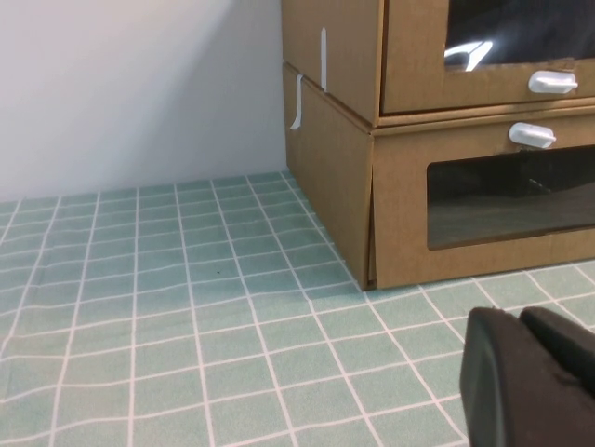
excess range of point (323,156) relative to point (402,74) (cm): 14.6
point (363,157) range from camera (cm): 42.3
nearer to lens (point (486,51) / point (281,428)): point (281,428)
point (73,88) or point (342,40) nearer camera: point (342,40)
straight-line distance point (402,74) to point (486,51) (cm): 6.5
